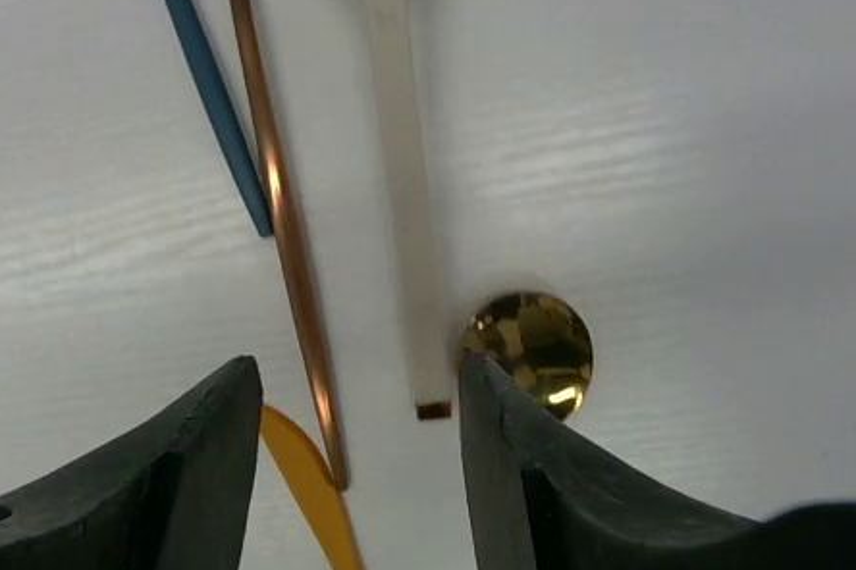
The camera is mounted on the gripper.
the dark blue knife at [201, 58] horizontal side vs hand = left
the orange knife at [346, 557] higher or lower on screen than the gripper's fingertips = lower
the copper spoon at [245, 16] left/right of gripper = left
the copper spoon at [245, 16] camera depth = 22.5cm
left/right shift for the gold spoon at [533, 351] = right 4.7cm
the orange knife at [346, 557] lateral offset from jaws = left 0.7cm
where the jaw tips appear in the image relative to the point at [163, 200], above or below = below
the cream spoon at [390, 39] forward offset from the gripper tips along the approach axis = 10.2cm
